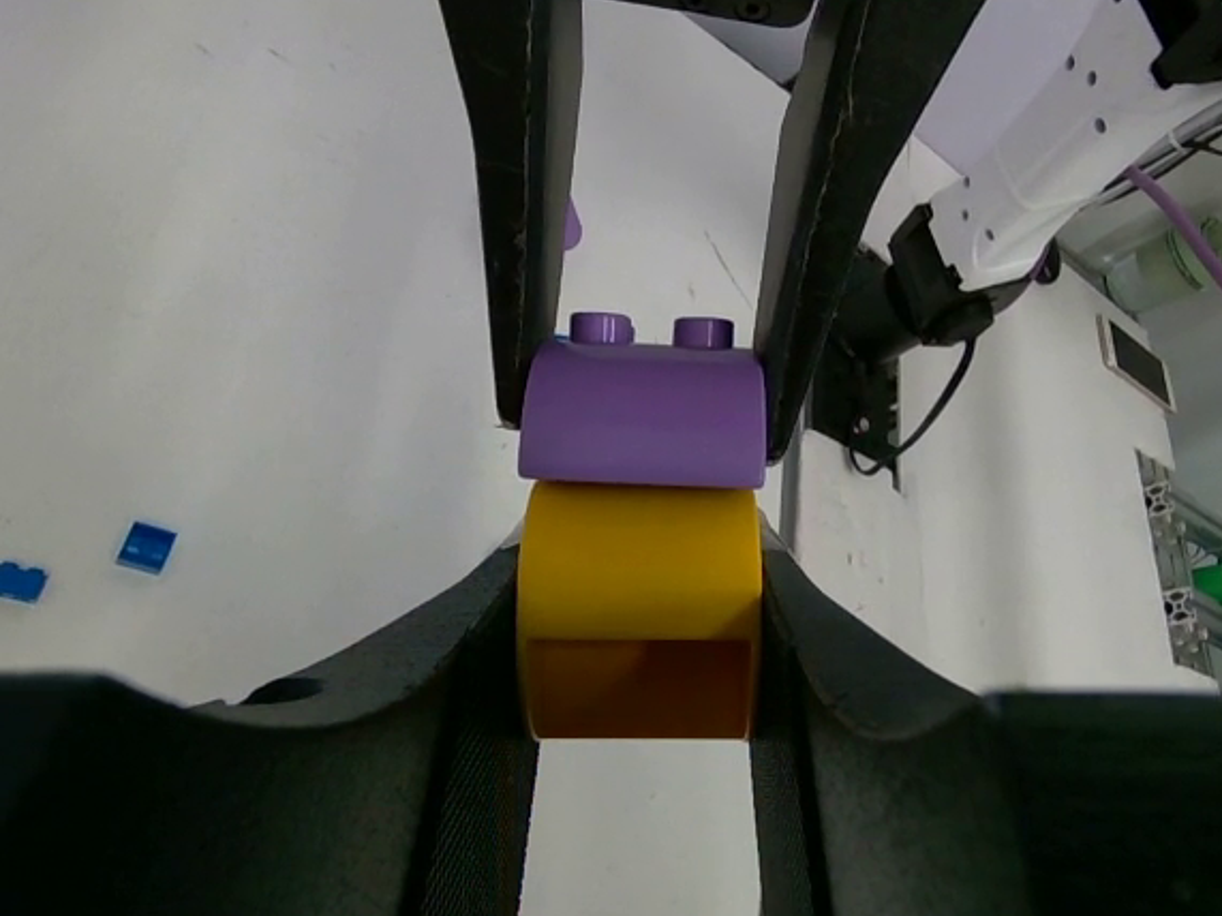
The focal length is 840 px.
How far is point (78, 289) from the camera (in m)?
0.35
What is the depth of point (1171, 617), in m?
0.84
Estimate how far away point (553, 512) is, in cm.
11.0
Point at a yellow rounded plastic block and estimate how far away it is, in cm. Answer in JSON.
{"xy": [638, 583], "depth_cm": 10.6}
